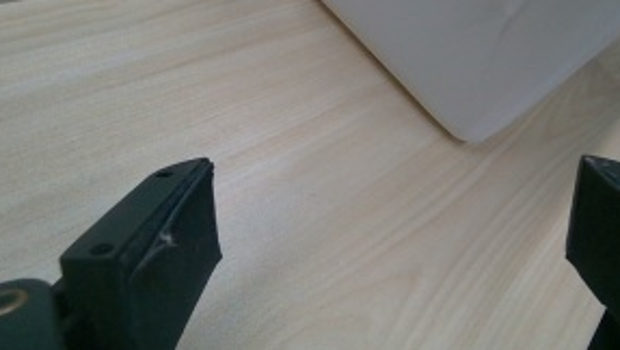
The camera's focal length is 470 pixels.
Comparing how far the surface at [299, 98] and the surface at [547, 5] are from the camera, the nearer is the surface at [547, 5].
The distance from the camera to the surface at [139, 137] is 191 millimetres.
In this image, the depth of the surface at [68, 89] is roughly 192 millimetres.
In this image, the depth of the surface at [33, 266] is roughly 155 millimetres.
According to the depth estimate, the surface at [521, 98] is 216 millimetres from the camera.
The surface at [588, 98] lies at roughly 327 millimetres from the camera.
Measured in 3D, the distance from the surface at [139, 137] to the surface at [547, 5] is 175 millimetres.
